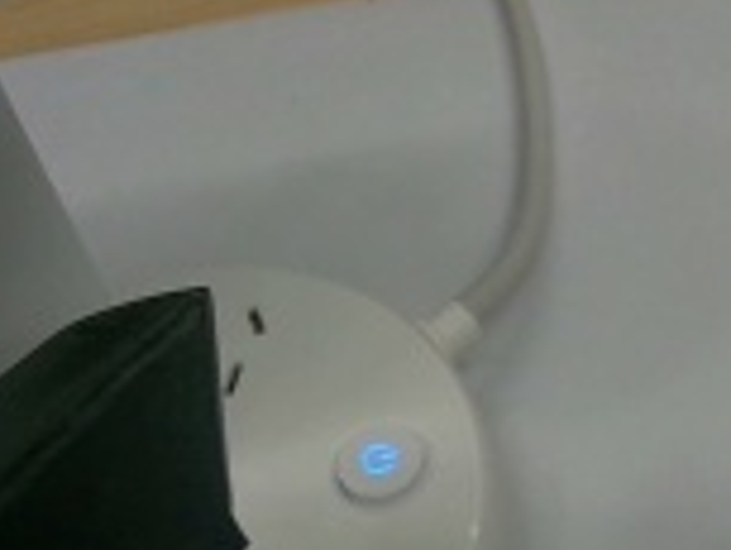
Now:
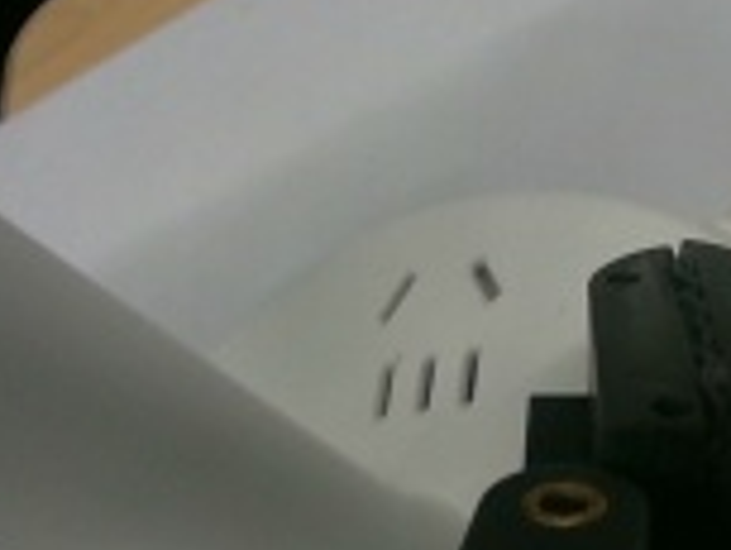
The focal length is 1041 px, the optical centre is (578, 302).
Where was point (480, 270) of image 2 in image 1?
[253, 314]
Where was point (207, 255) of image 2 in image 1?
out of view
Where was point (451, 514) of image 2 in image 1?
hidden
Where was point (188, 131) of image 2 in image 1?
out of view
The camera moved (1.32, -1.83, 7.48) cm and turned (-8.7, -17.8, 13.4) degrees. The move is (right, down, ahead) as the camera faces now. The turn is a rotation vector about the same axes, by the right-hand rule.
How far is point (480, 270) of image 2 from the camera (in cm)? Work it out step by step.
Same point in image 1: (253, 314)
Lens distortion: small
Without the rotation = (253, 314) rotated by (8.7, 17.8, -13.4) degrees = (576, 194)
Disparity in x = 576 − 480 = 96 px
Pixels from centre = 576 − 578 = -2 px
Depth = (focal length × move right − pixels from centre × move ahead) / disparity = (1041 × 1.32 − (-2) × 7.48) / 96 = (1374.12 − (-14.96)) / 96 = 1389.08 / 96 = 14.5 cm
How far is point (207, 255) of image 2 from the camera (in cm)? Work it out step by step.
Same point in image 1: out of view, so can't triangulate
Depth ≈ 21.9 cm
